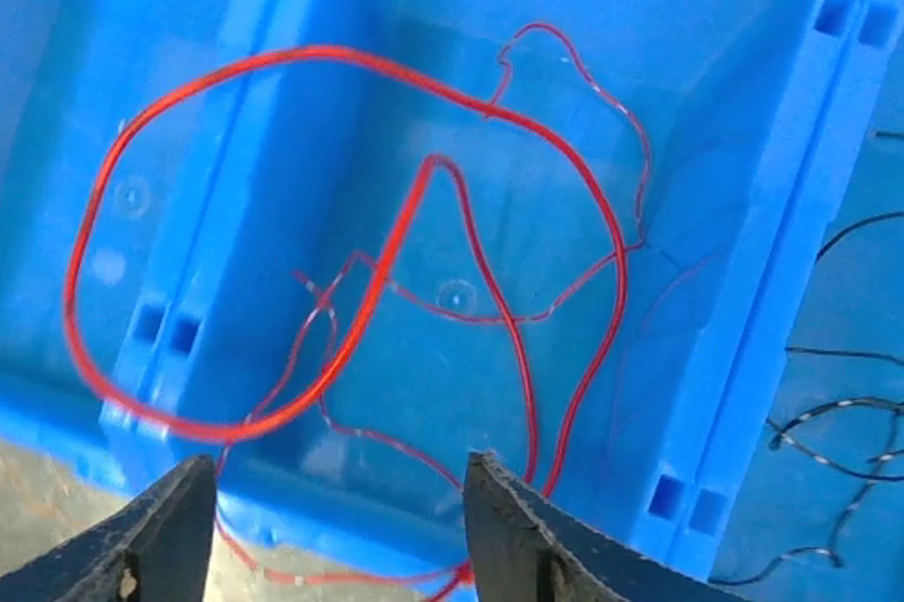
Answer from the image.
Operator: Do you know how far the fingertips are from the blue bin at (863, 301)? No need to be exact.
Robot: The gap is 26 centimeters.
